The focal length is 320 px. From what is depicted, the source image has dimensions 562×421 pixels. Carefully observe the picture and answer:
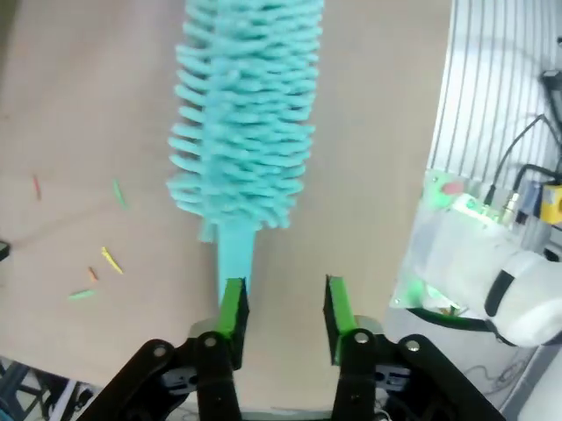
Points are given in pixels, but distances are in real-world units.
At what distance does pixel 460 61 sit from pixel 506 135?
15.8 cm

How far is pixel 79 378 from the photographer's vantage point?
0.313 meters

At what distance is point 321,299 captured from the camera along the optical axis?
323mm

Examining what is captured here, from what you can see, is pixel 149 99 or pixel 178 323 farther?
pixel 178 323

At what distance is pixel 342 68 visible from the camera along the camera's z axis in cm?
25.8

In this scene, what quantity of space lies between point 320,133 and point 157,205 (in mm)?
158

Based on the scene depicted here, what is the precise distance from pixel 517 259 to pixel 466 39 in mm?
355

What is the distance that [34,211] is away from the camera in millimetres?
251

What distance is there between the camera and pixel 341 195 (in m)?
0.292

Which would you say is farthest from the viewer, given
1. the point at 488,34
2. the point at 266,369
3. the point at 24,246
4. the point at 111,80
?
the point at 488,34

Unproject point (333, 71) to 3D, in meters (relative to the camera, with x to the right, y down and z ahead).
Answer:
(0.046, -0.126, 0.258)

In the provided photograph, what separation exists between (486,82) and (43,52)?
0.612 metres

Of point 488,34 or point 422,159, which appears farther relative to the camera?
point 488,34

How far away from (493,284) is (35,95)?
0.538 m

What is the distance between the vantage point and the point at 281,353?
338 mm

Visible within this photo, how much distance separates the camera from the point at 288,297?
31.7cm

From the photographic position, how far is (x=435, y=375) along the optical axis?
8.2 cm

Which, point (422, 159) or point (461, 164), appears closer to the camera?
point (422, 159)

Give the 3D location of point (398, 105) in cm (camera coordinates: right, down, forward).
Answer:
(11.0, -10.3, 27.5)

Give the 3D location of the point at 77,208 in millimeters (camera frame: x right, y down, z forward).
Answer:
(-192, -7, 258)

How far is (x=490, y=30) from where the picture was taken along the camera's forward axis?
400 millimetres

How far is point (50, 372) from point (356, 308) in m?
0.405

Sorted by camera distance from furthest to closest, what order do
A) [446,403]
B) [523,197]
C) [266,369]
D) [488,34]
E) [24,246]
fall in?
[523,197]
[488,34]
[266,369]
[24,246]
[446,403]
